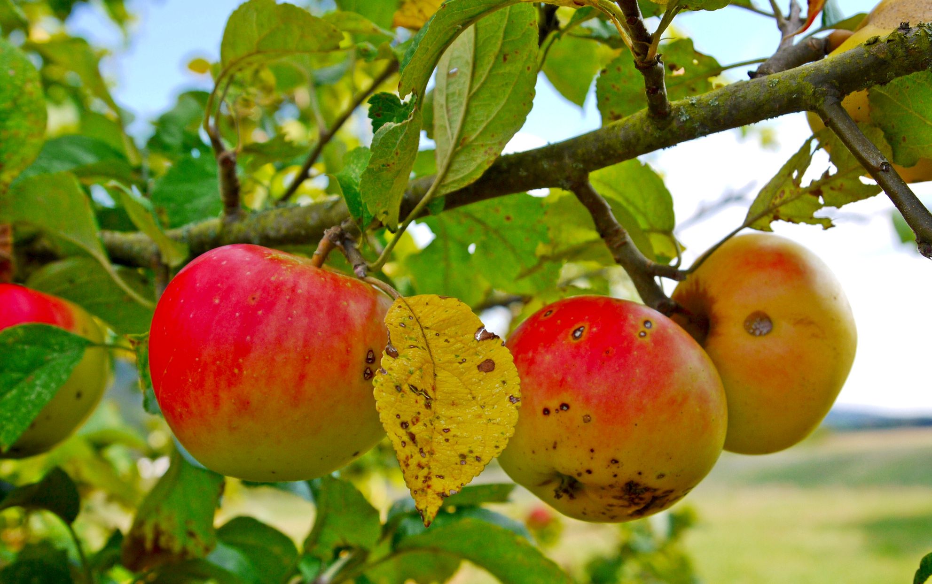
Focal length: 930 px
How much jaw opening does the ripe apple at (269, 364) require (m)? Around 0.071 metres
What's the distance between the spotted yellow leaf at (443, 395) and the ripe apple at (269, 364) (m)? Around 0.048 metres
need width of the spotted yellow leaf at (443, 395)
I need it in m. Around 0.037 metres
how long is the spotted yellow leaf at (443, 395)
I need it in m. Around 0.059 metres
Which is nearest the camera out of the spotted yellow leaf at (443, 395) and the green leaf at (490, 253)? The spotted yellow leaf
